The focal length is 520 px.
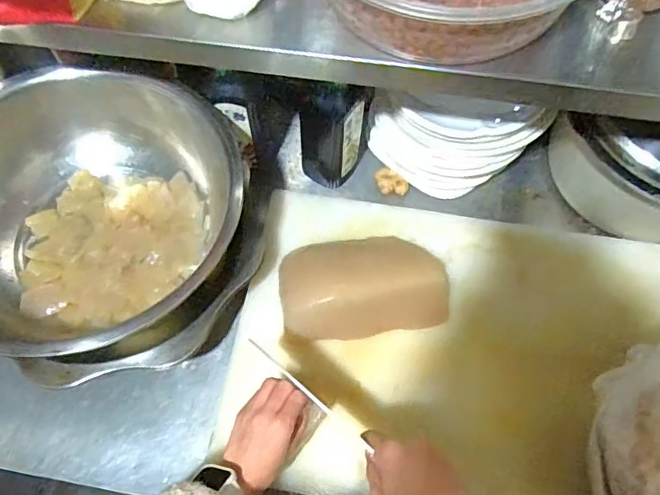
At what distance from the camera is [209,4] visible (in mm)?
508

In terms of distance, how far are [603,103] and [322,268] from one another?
1.221ft

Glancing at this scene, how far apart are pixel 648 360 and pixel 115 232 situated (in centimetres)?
63.7

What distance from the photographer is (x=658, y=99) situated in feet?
1.851

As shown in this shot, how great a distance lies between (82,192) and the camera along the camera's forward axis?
0.696 meters

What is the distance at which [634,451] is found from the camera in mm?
495

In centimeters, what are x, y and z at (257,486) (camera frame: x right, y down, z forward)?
(-7.5, 24.7, 52.4)

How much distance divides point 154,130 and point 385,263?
0.362 m

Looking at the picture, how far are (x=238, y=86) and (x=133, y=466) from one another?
0.476 m

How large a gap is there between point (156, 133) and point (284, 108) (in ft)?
0.589

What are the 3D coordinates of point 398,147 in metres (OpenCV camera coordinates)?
(0.095, -0.138, 0.734)

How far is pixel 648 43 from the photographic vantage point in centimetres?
55.7

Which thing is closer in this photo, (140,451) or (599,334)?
(140,451)

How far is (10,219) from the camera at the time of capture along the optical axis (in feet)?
2.143

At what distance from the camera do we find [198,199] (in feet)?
2.287

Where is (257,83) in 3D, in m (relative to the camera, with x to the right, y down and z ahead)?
(-0.092, -0.203, 0.659)

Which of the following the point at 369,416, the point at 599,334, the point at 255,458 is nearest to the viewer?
the point at 255,458

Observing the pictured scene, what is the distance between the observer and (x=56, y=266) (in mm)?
638

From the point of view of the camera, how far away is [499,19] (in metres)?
0.440

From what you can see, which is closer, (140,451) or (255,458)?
(255,458)

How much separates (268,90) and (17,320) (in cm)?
40.7

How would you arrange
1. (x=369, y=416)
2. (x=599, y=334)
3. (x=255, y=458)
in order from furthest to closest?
(x=599, y=334)
(x=369, y=416)
(x=255, y=458)

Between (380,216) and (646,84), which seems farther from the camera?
(380,216)
